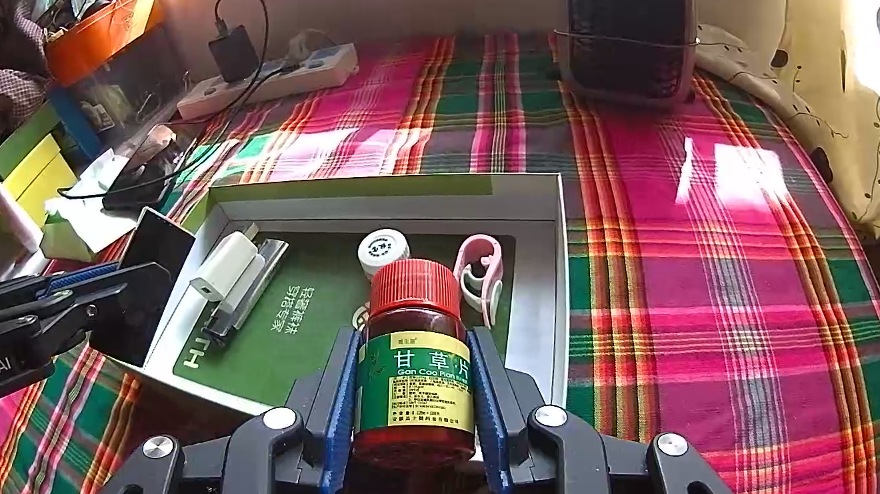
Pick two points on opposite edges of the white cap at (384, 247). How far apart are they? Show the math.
True size ≈ 2.7 cm
Endpoints: (360, 262), (404, 236)
Apparent size = √((404 - 360)² + (262 - 236)²) = 51 px
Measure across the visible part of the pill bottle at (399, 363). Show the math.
True size ≈ 2.9 cm
Endpoints: (358, 363), (469, 363)
Apparent size = 469 - 358 = 111 px
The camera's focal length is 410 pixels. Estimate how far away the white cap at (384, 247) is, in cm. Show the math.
Distance = focal length · true size / apparent size = 410 · 2.7 / 51 = 21.7 cm
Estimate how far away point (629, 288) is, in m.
0.19
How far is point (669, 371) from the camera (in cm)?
15.4
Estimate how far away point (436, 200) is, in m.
0.24
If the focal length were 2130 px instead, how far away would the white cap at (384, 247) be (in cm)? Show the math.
Distance = focal length · true size / apparent size = 2130 · 2.7 / 51 = 112.8 cm
